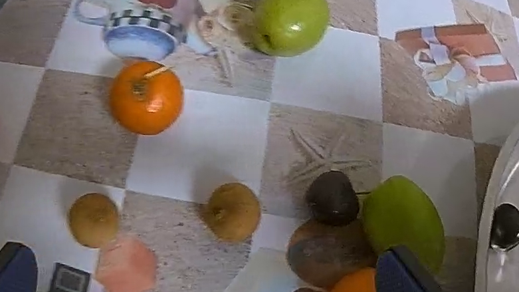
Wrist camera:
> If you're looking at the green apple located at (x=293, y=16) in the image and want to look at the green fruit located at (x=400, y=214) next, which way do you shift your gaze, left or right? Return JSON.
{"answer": "right"}
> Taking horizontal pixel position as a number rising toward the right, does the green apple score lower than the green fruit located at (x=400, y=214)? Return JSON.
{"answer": "yes"}
